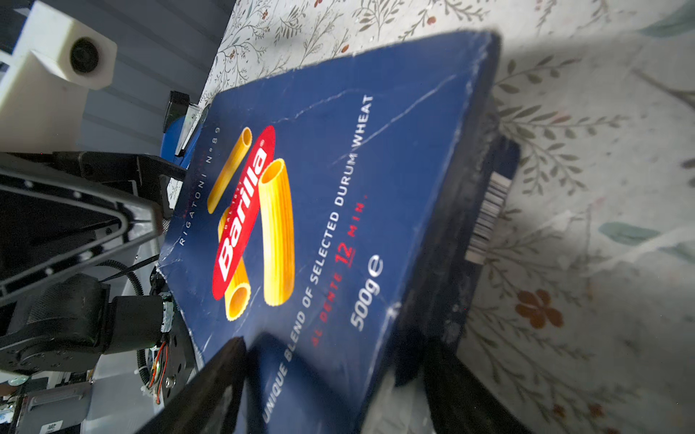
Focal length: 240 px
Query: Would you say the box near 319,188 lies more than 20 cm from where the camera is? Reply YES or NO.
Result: NO
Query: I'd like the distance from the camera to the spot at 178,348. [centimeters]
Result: about 28.8 cm
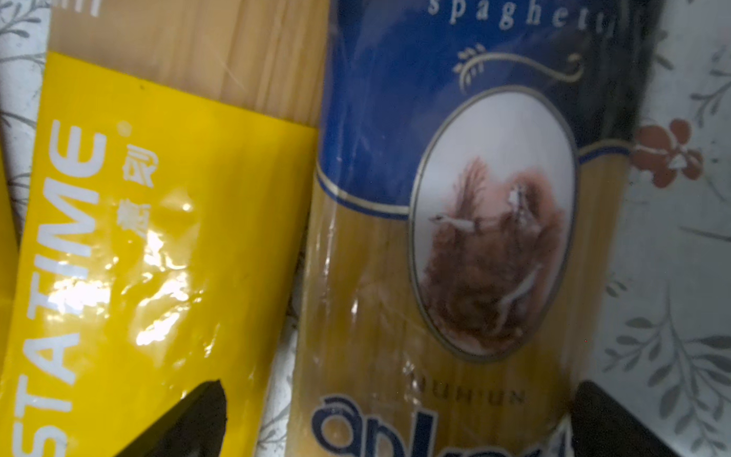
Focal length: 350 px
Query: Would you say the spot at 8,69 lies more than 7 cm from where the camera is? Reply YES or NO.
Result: YES
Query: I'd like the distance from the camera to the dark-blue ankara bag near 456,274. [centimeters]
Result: about 7.8 cm
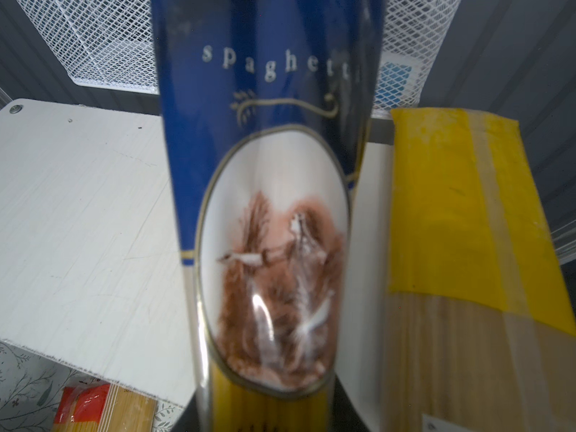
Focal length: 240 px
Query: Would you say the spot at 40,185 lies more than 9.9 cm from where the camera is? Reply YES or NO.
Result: YES
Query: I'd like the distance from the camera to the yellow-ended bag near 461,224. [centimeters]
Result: about 13.9 cm
